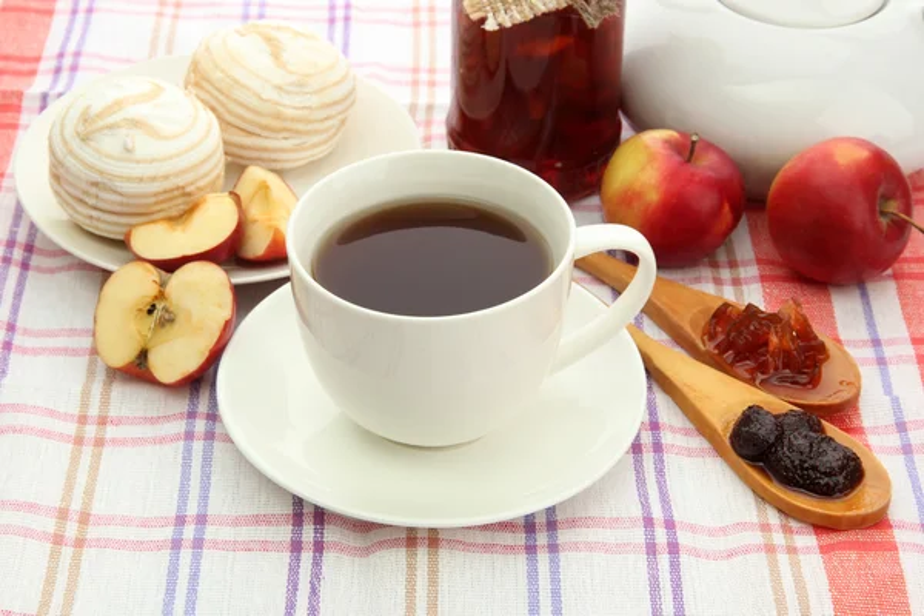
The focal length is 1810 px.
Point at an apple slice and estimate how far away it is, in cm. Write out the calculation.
Position in the image: (164, 321)
Endpoints: (93, 336), (236, 304)
Apparent size = √((236 - 93)² + (336 - 304)²) = 147 px
True size ≈ 5.3 cm
Depth = focal length · true size / apparent size = 1810 · 5.3 / 147 = 65.3 cm
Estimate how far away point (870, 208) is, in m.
0.694
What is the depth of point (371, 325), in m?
0.564
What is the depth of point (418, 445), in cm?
61.0
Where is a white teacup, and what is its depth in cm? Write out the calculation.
Position in the image: (456, 347)
Endpoints: (299, 328), (653, 270)
Apparent size = √((653 - 299)² + (328 - 270)²) = 359 px
True size ≈ 11.6 cm
Depth = focal length · true size / apparent size = 1810 · 11.6 / 359 = 58.5 cm
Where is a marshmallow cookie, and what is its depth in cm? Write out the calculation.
Position in the image: (133, 154)
Endpoints: (50, 176), (219, 131)
Apparent size = √((219 - 50)² + (176 - 131)²) = 175 px
True size ≈ 6.7 cm
Depth = focal length · true size / apparent size = 1810 · 6.7 / 175 = 69.3 cm
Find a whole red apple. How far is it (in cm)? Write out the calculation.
Position in the image: (840, 211)
Endpoints: (790, 267), (890, 156)
Apparent size = √((890 - 790)² + (267 - 156)²) = 149 px
True size ≈ 5.8 cm
Depth = focal length · true size / apparent size = 1810 · 5.8 / 149 = 70.5 cm
